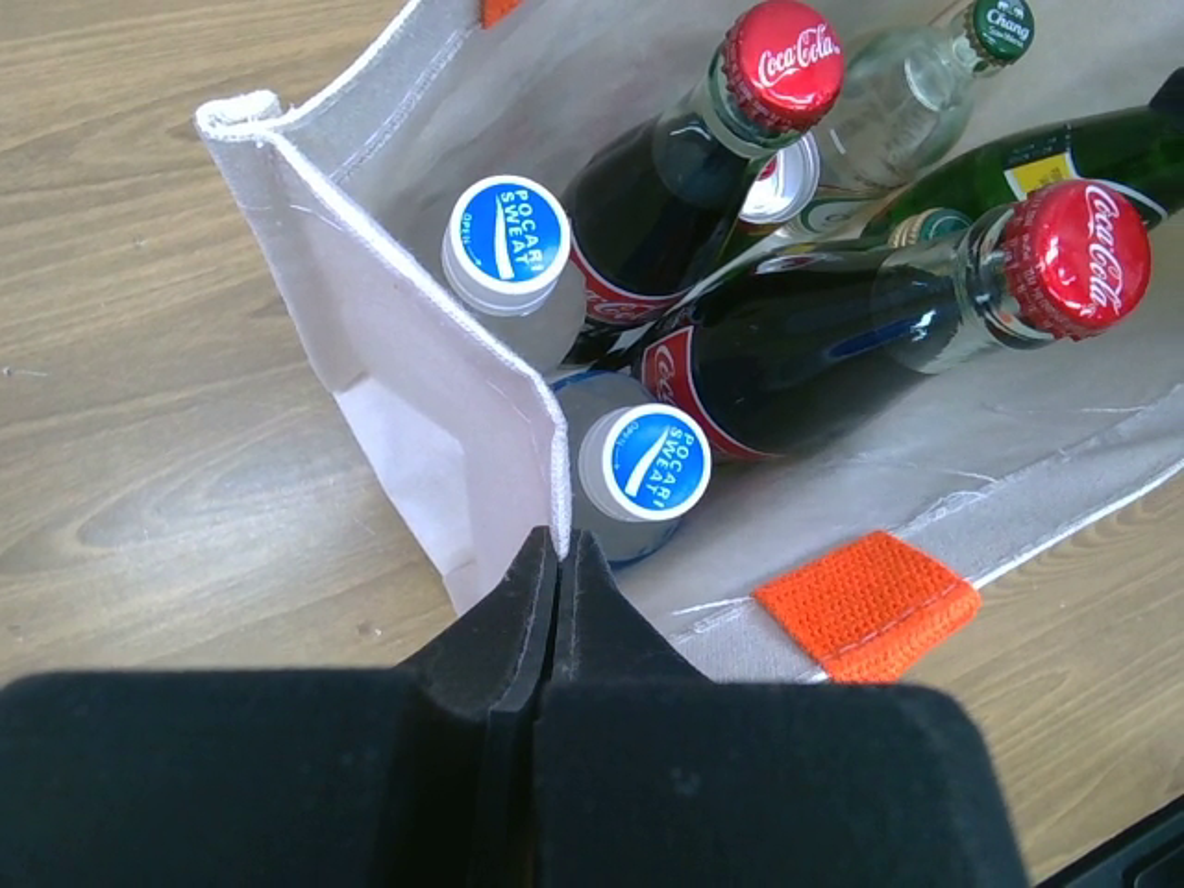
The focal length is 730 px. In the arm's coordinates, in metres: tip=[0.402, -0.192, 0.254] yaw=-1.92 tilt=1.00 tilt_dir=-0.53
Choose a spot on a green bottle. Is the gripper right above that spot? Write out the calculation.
Green bottle: pixel (1129, 148)
Going straight down, the gripper lands at: (471, 532)
Gap right in the image ≈ 0.183 m
Gap up in the image ≈ 0.119 m
Image right, in the arm's axes = (cos(yaw), sin(yaw)) = (cos(-1.92), sin(-1.92)) = (-0.342, -0.940)
Image up, in the arm's axes = (-sin(yaw), cos(yaw)) = (0.940, -0.342)
Move = gap right × image right + gap up × image up = 0.183 × (-0.342, -0.940) + 0.119 × (0.940, -0.342) = (0.049, -0.213) m
Goal = tip + move = (0.402, -0.192) + (0.049, -0.213) = (0.451, -0.405) m
Distance to move = √(0.049² + (-0.213)²) = 0.219 m
Lined up (within 0.02 m)? 0.219 ≥ 0.02, so no
